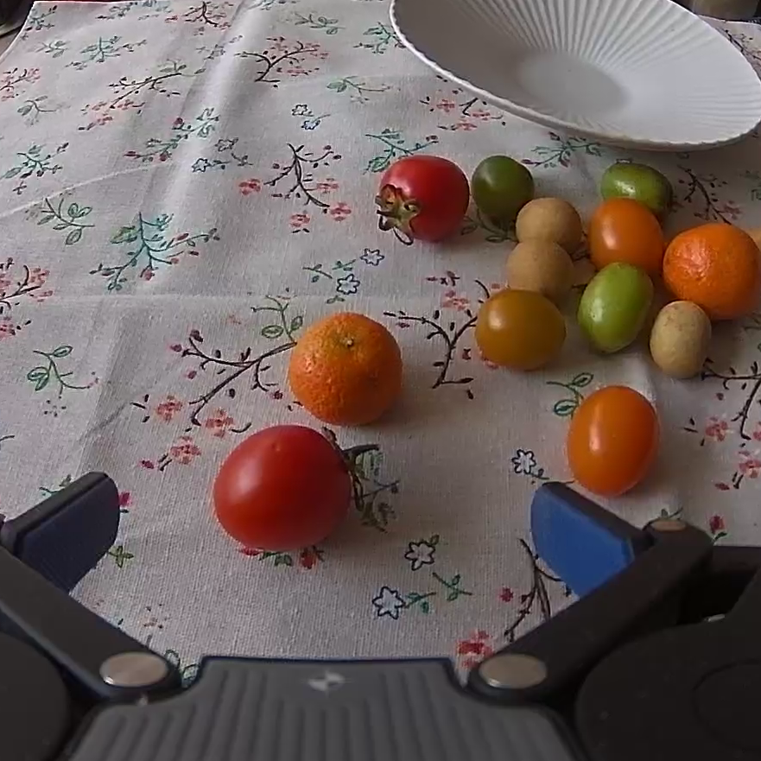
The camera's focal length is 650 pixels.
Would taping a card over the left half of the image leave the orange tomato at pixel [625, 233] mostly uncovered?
Yes.
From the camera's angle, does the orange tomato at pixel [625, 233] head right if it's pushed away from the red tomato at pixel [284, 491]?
Yes.
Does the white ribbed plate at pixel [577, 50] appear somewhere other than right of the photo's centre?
No.
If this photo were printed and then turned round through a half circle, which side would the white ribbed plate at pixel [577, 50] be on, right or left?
Left.
